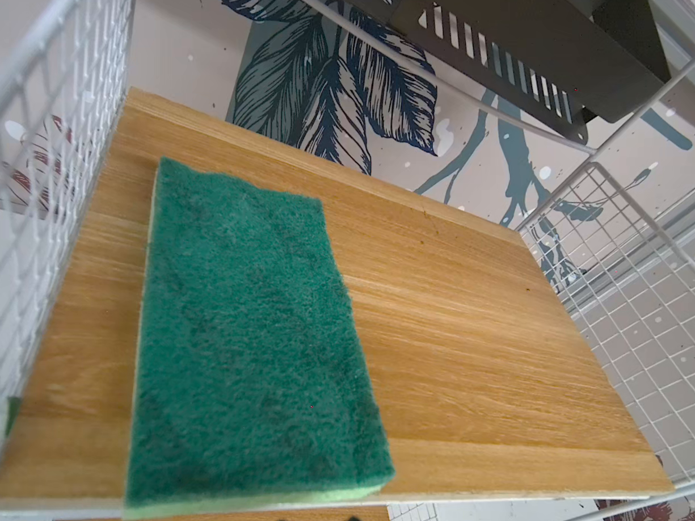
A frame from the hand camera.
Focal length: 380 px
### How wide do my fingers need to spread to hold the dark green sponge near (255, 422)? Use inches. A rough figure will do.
3 in

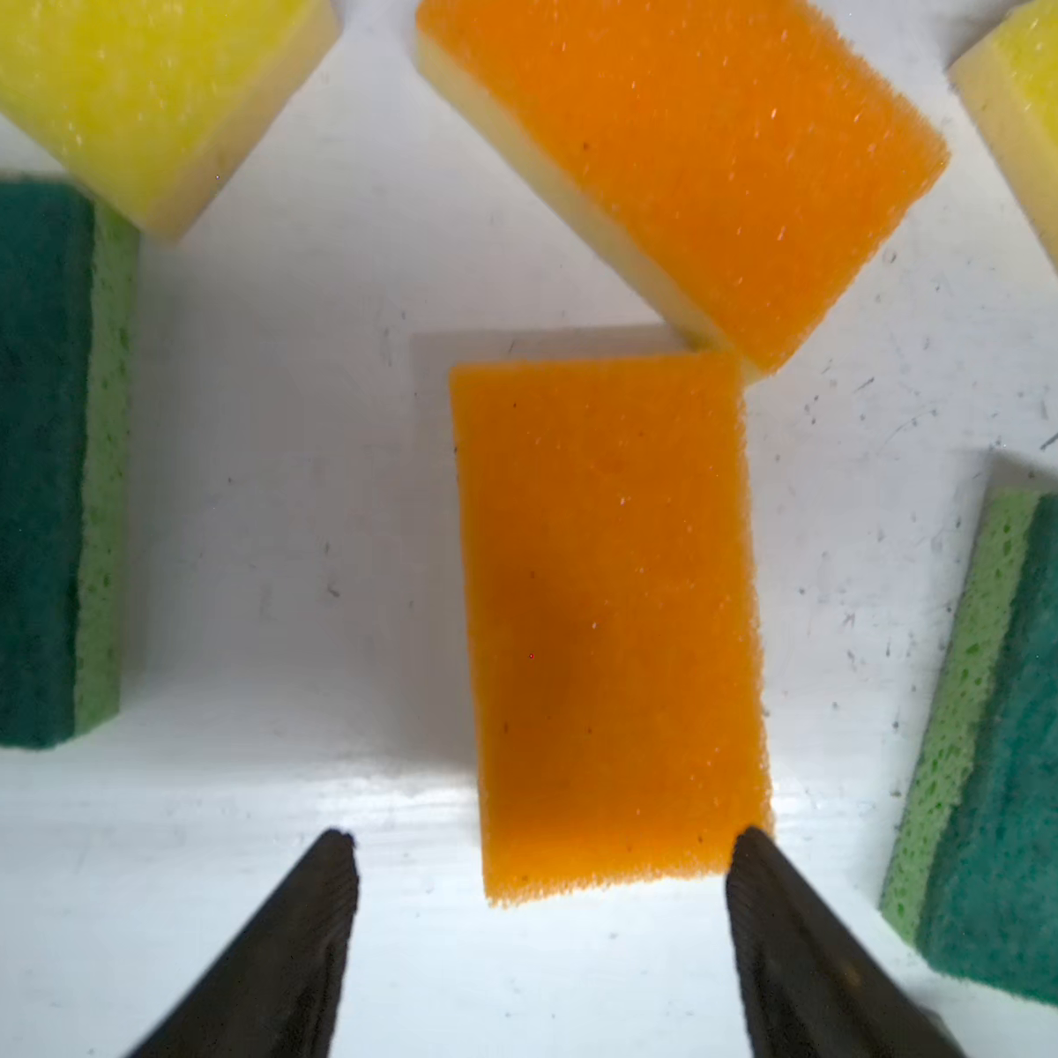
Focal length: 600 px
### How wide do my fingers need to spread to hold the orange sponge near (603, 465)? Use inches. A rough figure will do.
3 in

